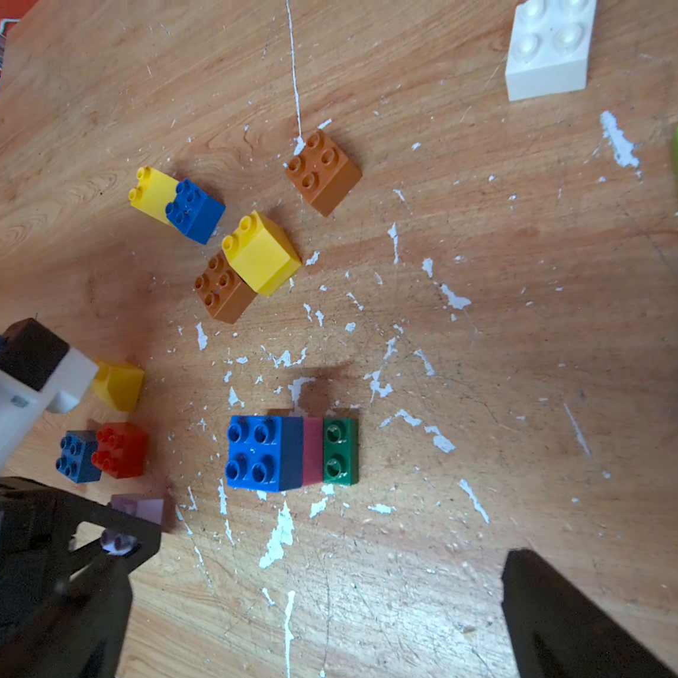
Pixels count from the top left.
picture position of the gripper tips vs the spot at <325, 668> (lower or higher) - higher
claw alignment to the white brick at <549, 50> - right: 10.1 cm and up: 11.8 cm
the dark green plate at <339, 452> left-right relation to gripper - right
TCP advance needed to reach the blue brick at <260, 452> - 8.4 cm
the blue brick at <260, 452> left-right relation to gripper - left
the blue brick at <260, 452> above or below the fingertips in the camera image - above
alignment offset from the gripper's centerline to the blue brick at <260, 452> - left: 2.7 cm and down: 3.7 cm
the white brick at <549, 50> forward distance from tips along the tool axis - 14.7 cm
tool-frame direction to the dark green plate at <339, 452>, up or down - down
